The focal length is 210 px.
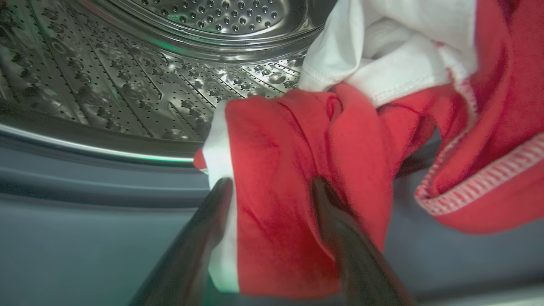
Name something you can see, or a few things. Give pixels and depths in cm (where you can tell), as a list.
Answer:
- steel drum (170,84)
- grey gasket (84,182): 11.5 cm

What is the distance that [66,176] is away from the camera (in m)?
0.11

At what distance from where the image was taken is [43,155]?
112mm

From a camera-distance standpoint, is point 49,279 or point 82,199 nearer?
point 49,279

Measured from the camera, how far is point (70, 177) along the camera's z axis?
0.372 feet

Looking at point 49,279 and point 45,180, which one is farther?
point 45,180

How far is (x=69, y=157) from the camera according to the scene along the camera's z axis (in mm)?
122

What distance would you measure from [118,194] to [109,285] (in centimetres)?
5.0

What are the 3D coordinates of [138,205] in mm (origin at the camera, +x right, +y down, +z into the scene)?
(-79, 35, 121)

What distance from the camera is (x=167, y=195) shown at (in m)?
0.13

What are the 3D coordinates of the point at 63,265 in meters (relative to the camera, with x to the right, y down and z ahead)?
(-0.094, 0.053, 0.087)

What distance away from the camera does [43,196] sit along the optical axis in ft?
0.32

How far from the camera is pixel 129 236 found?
108 mm

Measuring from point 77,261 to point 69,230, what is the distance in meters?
0.02

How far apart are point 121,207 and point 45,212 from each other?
3.3 centimetres

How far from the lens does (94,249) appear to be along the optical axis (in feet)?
0.32

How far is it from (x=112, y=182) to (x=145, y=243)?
0.151ft
